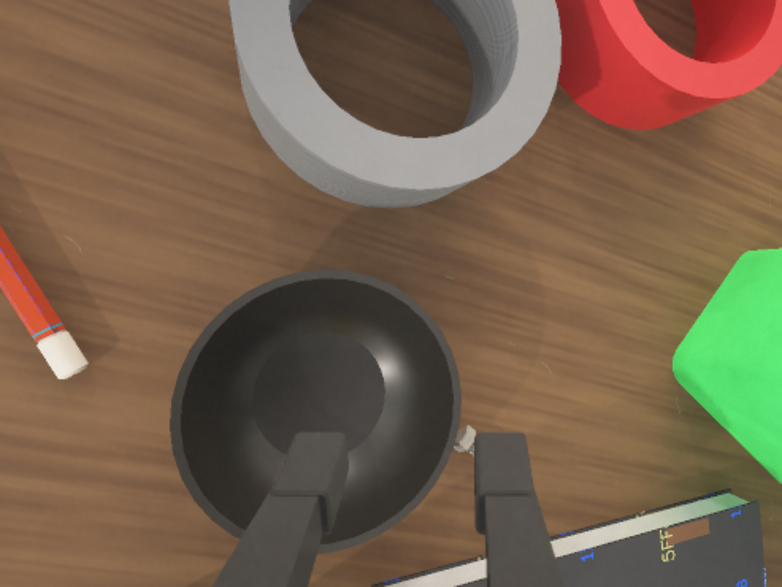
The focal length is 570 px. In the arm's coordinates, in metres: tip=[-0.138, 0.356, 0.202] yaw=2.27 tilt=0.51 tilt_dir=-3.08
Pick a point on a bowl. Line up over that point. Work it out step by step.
Bowl: pixel (318, 381)
Going straight down, the gripper lands at: (343, 369)
Offset right in the picture: about -0.010 m
Offset up in the picture: about -0.004 m
Picture right, in the arm's axes = (cos(yaw), sin(yaw)) = (cos(2.27), sin(2.27)) = (-0.644, 0.765)
Picture up, in the arm's axes = (-sin(yaw), cos(yaw)) = (-0.765, -0.644)
Move = offset right * picture right + offset up * picture up = -0.010 * (-0.644, 0.765) + (-0.004) * (-0.765, -0.644) = (0.010, -0.005) m
New position = tip + move = (-0.138, 0.356) + (0.010, -0.005) = (-0.128, 0.351) m
Distance to move = sqrt(0.010^2 + (-0.005)^2) = 0.011 m
Lined up before the move (within 0.02 m)? 0.011 < 0.02, so yes
